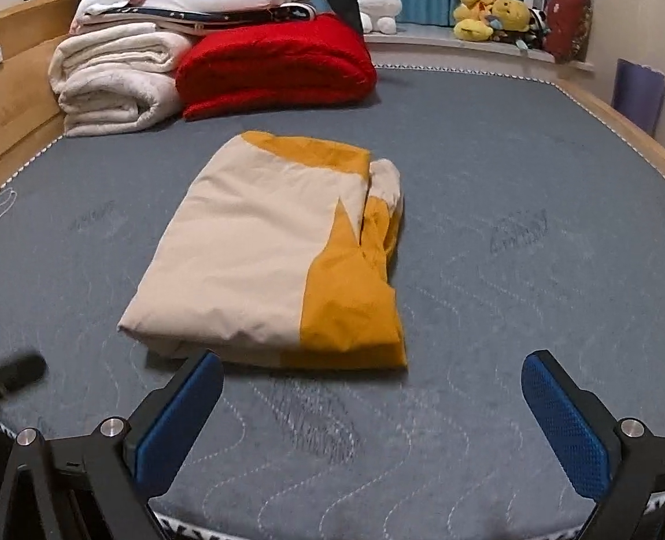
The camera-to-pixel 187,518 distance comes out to 23.8cm.
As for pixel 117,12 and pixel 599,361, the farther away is pixel 117,12.
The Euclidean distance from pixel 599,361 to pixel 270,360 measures 35.6cm.
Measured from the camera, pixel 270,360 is 33.7cm away.
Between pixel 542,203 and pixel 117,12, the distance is 133.9cm.
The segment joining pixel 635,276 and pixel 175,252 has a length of 62.4cm.
